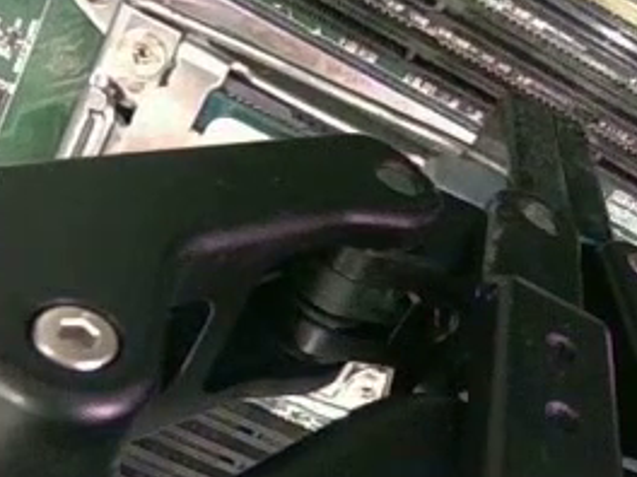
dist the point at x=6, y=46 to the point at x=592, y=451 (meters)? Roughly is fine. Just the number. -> 0.15
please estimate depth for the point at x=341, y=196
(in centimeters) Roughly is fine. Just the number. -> 11
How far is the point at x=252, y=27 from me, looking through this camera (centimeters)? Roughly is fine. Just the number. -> 18
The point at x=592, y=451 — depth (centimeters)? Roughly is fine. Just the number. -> 8
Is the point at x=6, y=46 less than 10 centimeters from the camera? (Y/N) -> N
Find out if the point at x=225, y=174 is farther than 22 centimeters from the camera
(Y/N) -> N
